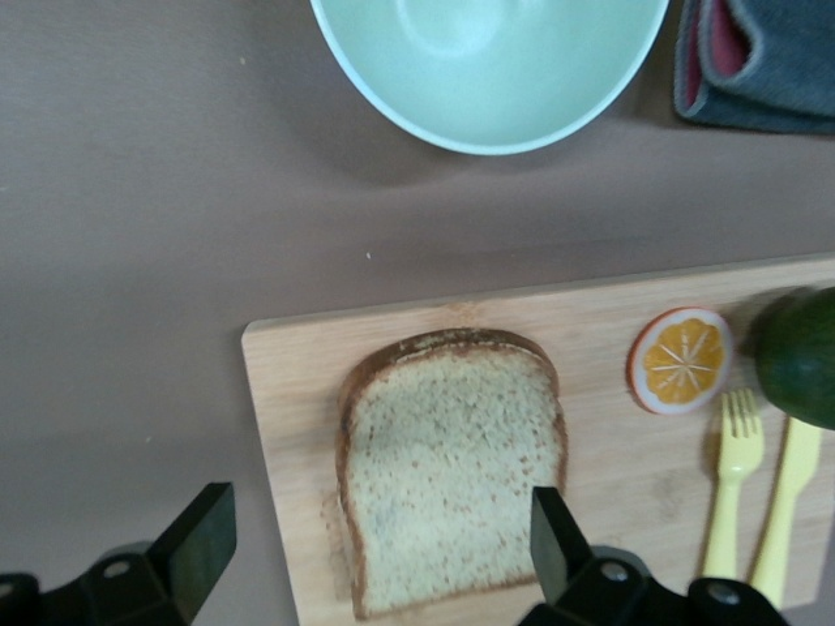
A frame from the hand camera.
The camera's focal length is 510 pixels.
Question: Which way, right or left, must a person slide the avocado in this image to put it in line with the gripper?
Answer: Left

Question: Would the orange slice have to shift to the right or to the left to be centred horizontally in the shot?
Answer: Left

